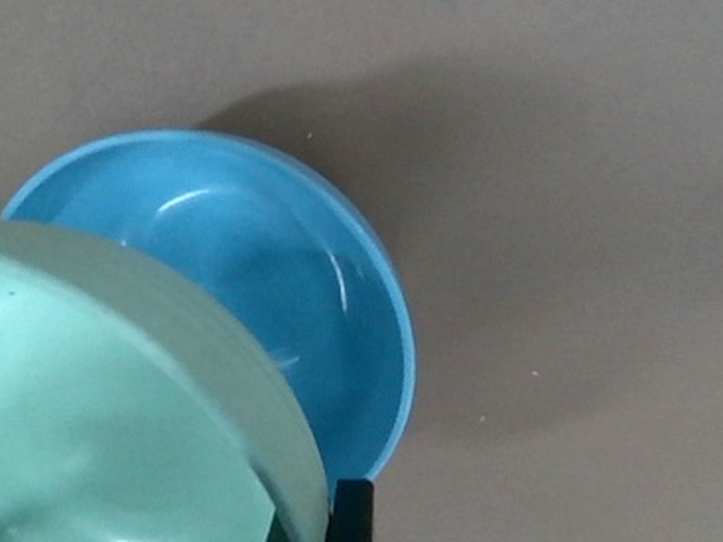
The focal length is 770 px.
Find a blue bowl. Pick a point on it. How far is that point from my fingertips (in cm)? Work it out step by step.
Where the fingertips would meet: pixel (327, 521), depth ≈ 16.4 cm
Blue bowl: pixel (225, 209), depth ≈ 24.5 cm
Ahead = object depth - fingertip depth = 24.5 - 16.4 = 8.1 cm
Right of the fingertips ≈ -3.8 cm
Down from the fingertips ≈ -7.1 cm
Total distance = sqrt(ahead^2 + right^2 + down^2) = sqrt(8.1^2 + (-3.8)^2 + (-7.1)^2) = 11.4 cm
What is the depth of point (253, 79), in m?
0.246
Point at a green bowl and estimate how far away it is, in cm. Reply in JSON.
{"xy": [2, 418], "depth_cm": 18.1}
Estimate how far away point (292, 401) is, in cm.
14.8
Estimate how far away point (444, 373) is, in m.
0.272
